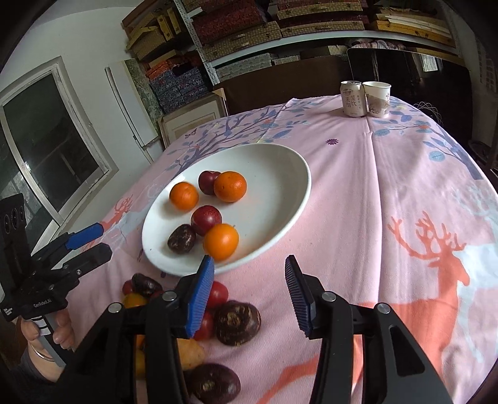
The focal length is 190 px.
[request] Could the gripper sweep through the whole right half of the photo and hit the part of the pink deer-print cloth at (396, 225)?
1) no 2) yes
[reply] 2
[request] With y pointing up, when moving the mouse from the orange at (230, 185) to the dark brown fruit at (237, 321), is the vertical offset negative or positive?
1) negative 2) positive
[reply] 1
